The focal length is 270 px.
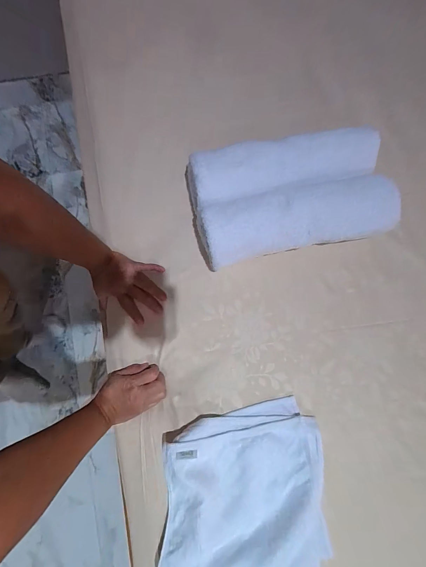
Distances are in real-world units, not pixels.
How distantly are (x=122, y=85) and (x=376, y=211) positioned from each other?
89.6cm

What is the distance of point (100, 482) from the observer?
2.824 ft

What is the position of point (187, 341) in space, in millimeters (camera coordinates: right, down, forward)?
(-47, 106, 494)

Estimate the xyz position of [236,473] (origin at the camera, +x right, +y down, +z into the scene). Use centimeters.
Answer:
(3.7, 29.9, 42.6)

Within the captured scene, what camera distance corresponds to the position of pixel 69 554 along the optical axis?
787mm

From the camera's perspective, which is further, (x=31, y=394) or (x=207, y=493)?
(x=31, y=394)

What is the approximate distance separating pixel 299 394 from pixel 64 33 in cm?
118.6

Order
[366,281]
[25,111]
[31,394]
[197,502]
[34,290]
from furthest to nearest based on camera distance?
[25,111] → [34,290] → [31,394] → [366,281] → [197,502]

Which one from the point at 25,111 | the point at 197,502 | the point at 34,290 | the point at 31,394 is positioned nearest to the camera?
the point at 197,502

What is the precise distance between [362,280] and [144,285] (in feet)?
1.356

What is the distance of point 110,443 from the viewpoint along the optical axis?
0.899 meters

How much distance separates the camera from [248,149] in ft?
1.495

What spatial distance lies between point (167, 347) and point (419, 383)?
456mm

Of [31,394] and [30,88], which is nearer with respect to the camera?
[31,394]

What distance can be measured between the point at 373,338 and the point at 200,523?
0.413 meters

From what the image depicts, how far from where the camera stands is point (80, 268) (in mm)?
986

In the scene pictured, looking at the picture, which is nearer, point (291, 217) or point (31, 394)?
point (291, 217)

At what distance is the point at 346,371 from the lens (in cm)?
48.1

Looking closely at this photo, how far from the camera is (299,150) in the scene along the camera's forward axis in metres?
0.457

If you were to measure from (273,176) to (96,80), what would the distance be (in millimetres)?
838

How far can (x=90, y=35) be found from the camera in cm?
78.3

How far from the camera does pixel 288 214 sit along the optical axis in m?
0.440

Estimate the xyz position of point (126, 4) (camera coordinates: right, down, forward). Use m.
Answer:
(-0.200, -0.649, 0.632)
